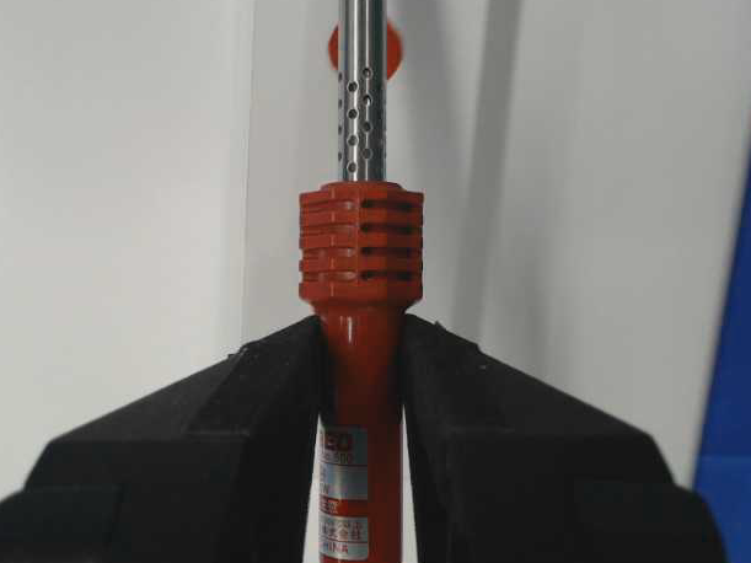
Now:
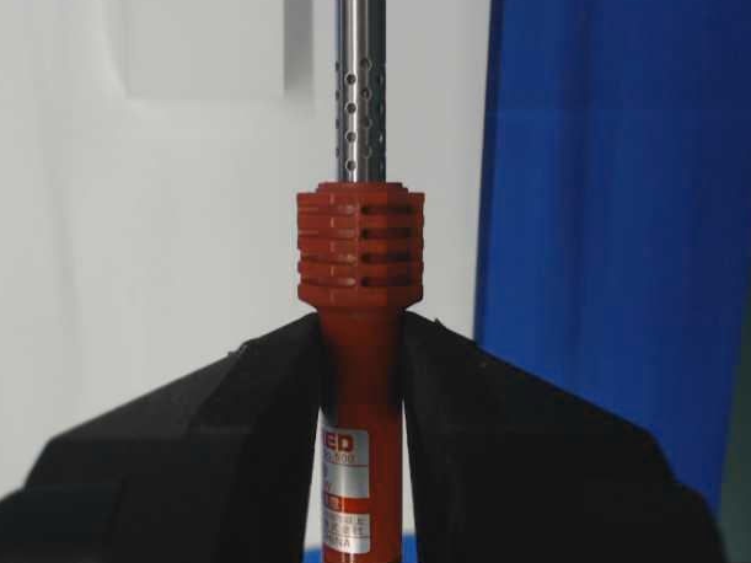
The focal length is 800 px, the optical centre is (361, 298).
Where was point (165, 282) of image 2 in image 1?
out of view
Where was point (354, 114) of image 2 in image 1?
moved
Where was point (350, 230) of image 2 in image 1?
moved
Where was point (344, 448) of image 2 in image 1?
moved
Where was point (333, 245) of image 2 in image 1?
moved
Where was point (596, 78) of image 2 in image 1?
out of view
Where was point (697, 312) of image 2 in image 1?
out of view
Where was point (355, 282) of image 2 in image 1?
moved
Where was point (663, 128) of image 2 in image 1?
out of view
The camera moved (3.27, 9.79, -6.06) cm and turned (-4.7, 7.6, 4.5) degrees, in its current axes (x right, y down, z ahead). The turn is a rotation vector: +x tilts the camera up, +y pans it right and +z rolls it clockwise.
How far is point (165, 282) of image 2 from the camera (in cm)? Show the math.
Same point in image 1: out of view, so can't triangulate
Estimated depth: about 31.8 cm
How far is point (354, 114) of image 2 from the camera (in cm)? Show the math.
Same point in image 1: it moved, so can't triangulate
Estimated depth: about 15.3 cm
